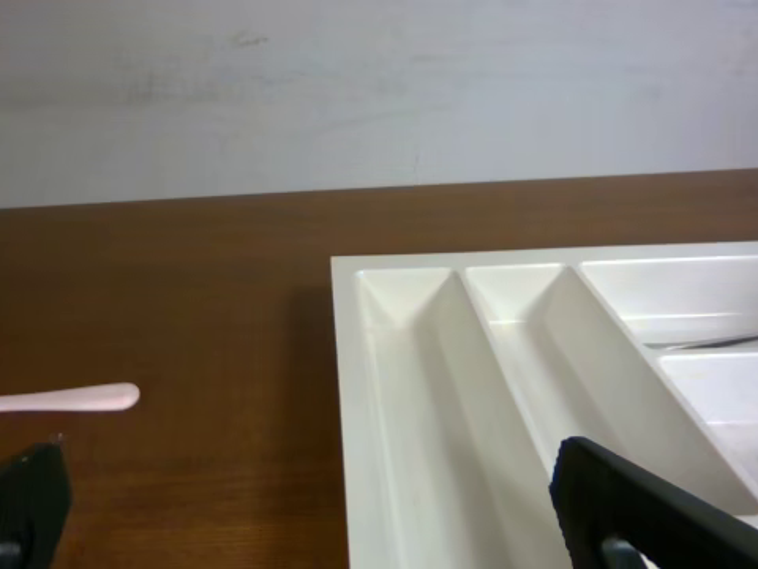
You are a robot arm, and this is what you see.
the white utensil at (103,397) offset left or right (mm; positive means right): -141
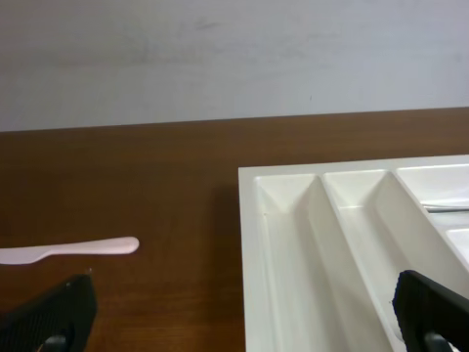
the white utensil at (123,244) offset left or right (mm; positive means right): -134
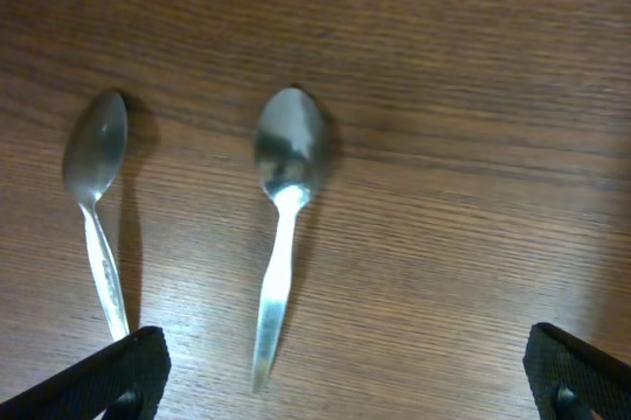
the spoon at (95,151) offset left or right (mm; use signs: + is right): -95
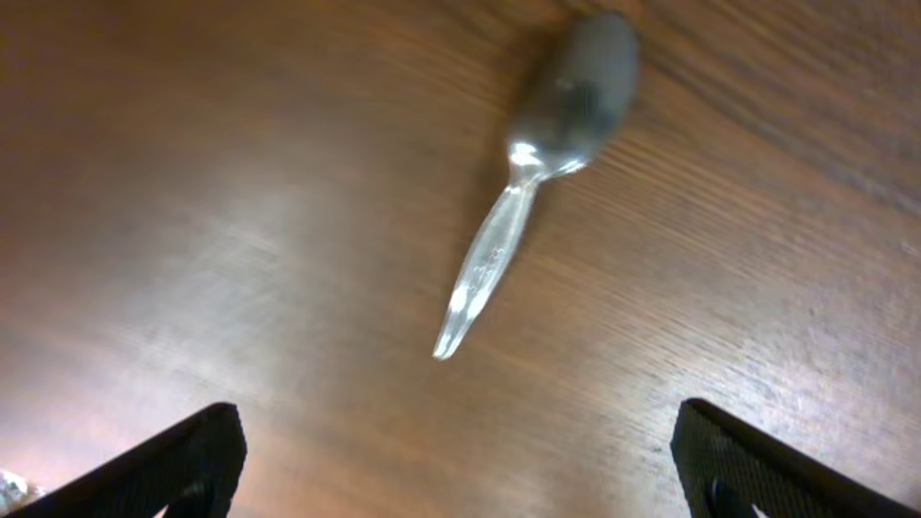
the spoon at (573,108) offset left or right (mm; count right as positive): 29
